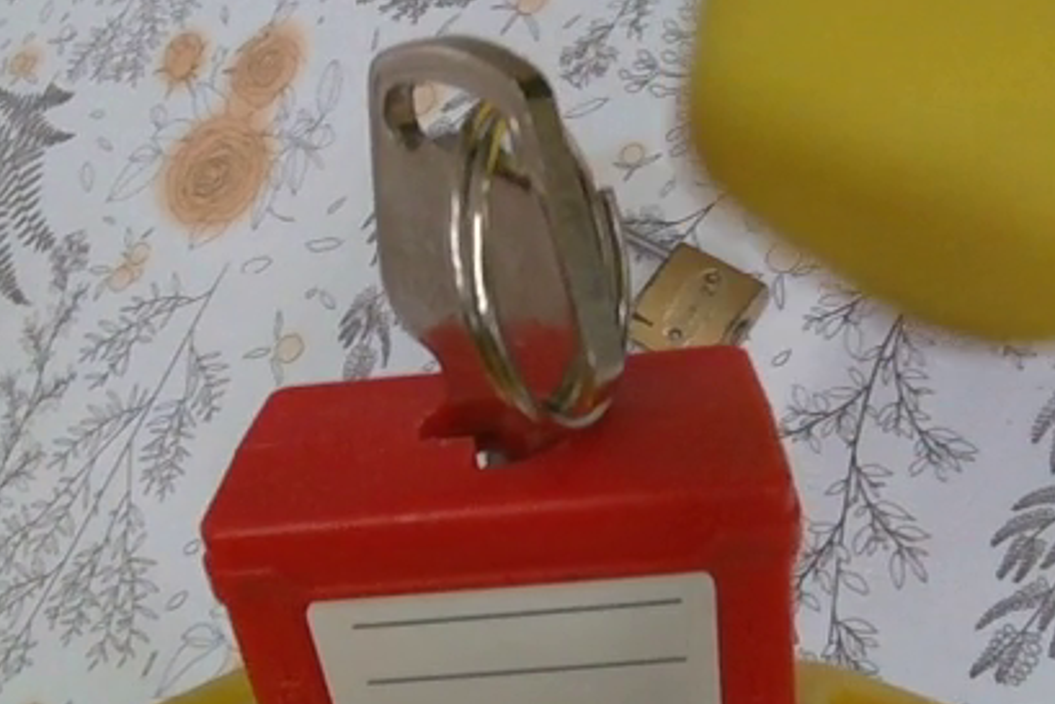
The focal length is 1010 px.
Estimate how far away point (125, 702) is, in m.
0.286
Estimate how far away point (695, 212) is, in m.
0.277
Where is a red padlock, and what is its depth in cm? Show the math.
Pixel: (517, 643)
Endpoints: (241, 640), (793, 640)
Size in the image = 793 − 241 = 552 px
Physical size ≈ 3.6 cm
Distance from the camera = focal length × physical size ÷ size in the image = 1010 × 3.6 ÷ 552 = 6.6 cm
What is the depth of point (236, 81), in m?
0.354
